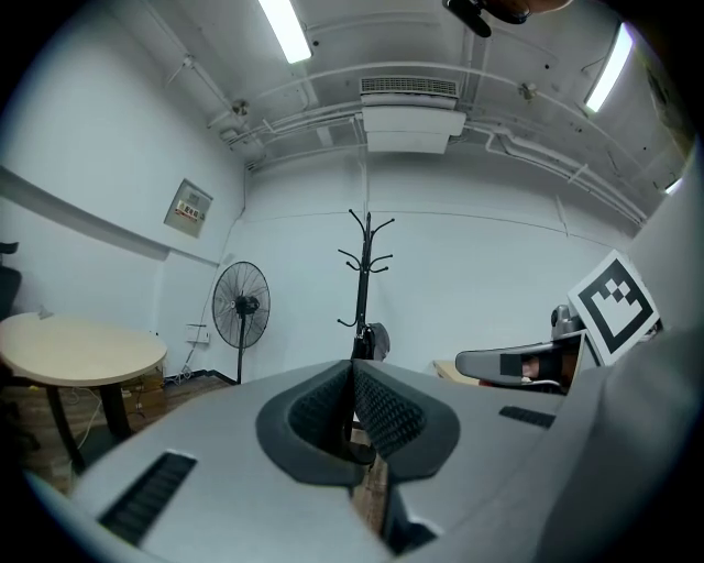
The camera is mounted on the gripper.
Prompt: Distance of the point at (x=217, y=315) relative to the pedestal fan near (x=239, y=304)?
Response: 0.24 m

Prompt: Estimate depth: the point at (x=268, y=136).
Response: 1.70 m

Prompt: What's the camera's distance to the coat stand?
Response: 0.98 m

